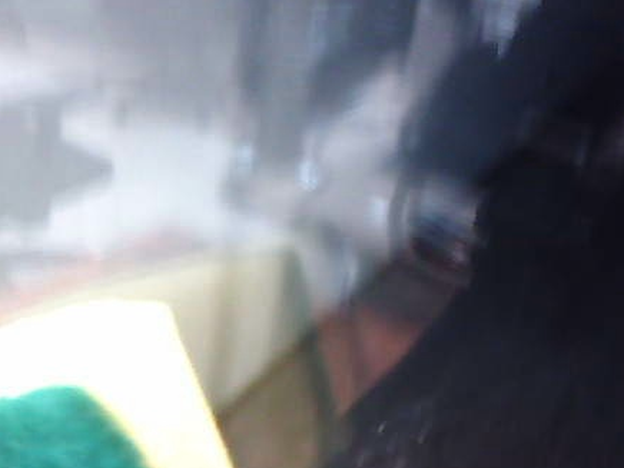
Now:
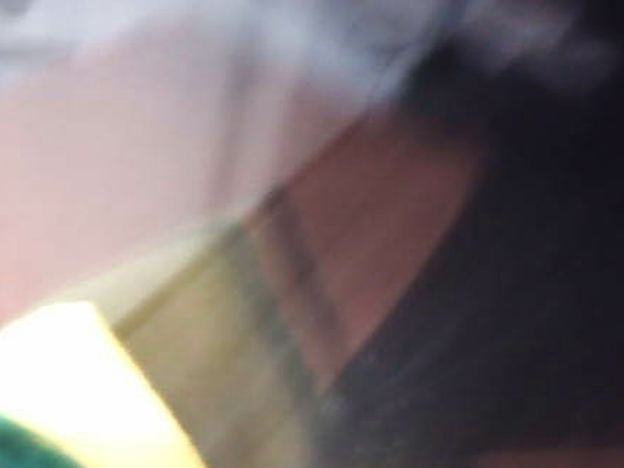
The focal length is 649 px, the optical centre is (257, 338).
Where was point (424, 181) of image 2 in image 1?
[371, 345]
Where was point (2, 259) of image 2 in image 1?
hidden
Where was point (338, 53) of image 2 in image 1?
[298, 244]
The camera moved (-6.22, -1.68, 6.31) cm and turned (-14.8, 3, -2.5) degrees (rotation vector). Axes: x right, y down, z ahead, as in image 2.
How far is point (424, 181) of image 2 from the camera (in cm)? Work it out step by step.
Match in image 1: (371, 345)
Lens distortion: small
Without the rotation = (371, 345) rotated by (14.8, -3, 2.5) degrees = (342, 179)
Parallax in x = 342 − 424 = -82 px
Pixels from centre = 342 − 257 = 85 px
Depth = (focal length × move right − pixels from centre × move ahead) ÷ parallax = (649 × (-6.22) − 85 × 6.31) ÷ (-82) = (-4036.78 − 536.35) ÷ (-82) = -4573.13 ÷ (-82) = 55.8 cm
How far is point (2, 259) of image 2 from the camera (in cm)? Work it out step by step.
Match in image 1: hidden, so can't triangulate
Depth by eye ≈ 41.9 cm
